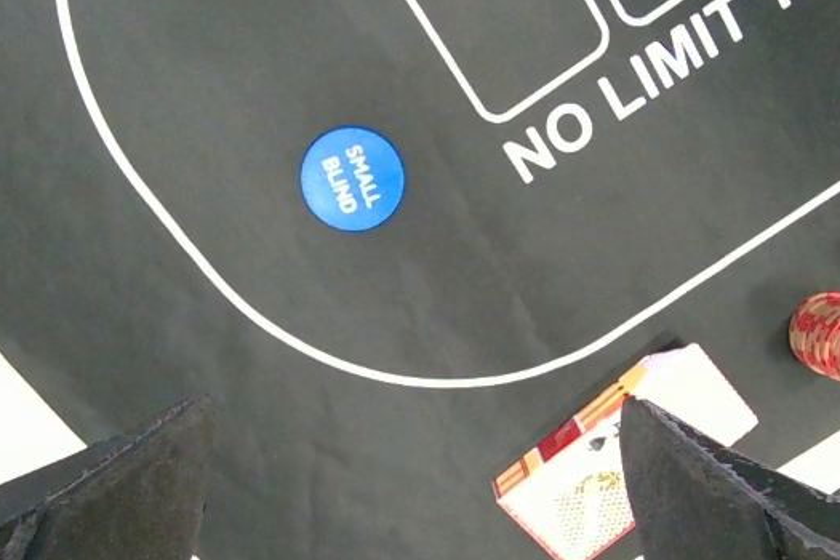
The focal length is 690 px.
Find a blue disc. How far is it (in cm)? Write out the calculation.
Pixel: (351, 176)
Edges: (300, 180), (405, 180)
Size in the image = 405 - 300 = 105 px
Physical size ≈ 5.0 cm
Depth = focal length · physical size / size in the image = 690 · 5.0 / 105 = 32.9 cm
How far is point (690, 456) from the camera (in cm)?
10.8
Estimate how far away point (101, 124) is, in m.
0.31
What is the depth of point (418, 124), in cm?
32.5
